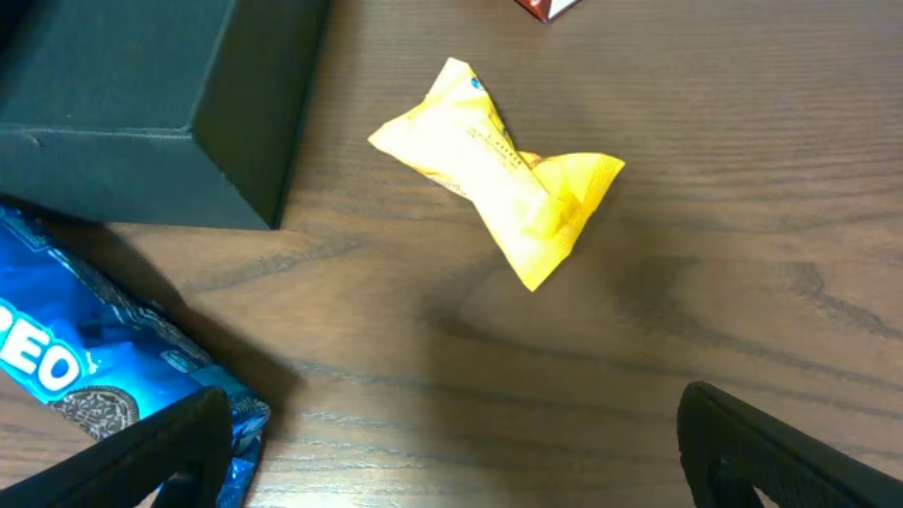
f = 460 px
[request] Rejecting the object shown higher in the frame, which of the yellow wrapper or the blue Oreo packet at <89, 343> would be chosen?
Options: the blue Oreo packet | the yellow wrapper
[reply] the blue Oreo packet
[request] If you swept your eyes up from the bottom edge of the picture, which of the blue Oreo packet at <89, 343> or the yellow wrapper would you come to first?
Options: the blue Oreo packet | the yellow wrapper
[reply] the blue Oreo packet
[request] Suppose the arm on whichever side of the frame is closer handles the blue Oreo packet at <89, 343>. Is that the right-side arm?
Options: yes | no
[reply] no
[request] Which way in the image should the blue Oreo packet at <89, 343> be dragged so it ends up nearer the yellow wrapper, left or right?
Options: right | left
[reply] right
